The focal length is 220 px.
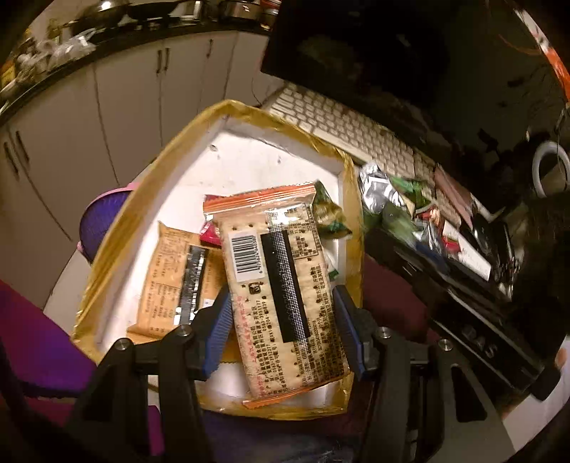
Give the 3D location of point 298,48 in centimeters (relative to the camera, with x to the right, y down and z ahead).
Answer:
(2.7, -32.1, 27.4)

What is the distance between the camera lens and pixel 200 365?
0.060m

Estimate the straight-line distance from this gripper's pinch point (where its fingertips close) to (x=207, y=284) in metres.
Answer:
0.050

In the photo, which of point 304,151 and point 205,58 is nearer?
point 304,151

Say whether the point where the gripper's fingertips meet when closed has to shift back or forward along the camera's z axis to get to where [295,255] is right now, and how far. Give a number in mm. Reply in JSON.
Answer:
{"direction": "back", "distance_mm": 19}

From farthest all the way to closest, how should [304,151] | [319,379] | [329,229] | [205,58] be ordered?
[205,58] → [304,151] → [329,229] → [319,379]

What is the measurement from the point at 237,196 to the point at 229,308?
0.061 metres

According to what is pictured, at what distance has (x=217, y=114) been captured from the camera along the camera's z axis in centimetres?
21.4

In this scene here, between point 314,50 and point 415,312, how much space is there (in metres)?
0.421

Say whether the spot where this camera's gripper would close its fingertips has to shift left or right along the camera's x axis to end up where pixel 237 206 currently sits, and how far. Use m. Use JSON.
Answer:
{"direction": "left", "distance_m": 0.025}

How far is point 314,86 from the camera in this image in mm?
333

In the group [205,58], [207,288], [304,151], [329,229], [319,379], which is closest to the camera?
[319,379]

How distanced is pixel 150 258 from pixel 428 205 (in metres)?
0.375

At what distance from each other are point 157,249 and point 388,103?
16.49 inches

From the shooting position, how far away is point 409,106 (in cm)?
30.4

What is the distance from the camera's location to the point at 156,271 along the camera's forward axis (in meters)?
0.128

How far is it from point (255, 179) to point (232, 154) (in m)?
0.043

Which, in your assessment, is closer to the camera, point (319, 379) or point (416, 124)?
point (319, 379)

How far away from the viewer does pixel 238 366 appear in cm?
13.2

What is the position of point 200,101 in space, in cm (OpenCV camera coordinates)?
(-53.9, -87.7, 116.3)

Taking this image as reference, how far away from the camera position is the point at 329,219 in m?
0.194

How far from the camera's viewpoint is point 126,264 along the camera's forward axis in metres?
0.125

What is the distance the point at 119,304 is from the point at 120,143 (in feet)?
3.210

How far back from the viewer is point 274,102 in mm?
298

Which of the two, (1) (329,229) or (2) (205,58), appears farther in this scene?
(2) (205,58)

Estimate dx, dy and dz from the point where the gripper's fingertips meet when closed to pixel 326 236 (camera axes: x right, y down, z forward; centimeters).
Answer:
(4.1, -3.4, 7.0)

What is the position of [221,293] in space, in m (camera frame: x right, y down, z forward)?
(-0.030, 0.028, 0.101)
